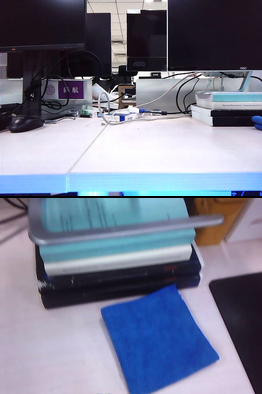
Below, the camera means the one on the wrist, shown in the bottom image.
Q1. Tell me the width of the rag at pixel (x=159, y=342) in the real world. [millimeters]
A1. 151

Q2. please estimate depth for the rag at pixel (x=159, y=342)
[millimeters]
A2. 379

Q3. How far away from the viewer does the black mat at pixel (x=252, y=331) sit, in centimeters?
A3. 40.5

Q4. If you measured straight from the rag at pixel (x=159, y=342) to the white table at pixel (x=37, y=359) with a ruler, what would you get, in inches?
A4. 8.0

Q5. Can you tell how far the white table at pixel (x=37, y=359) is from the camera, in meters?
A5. 0.370

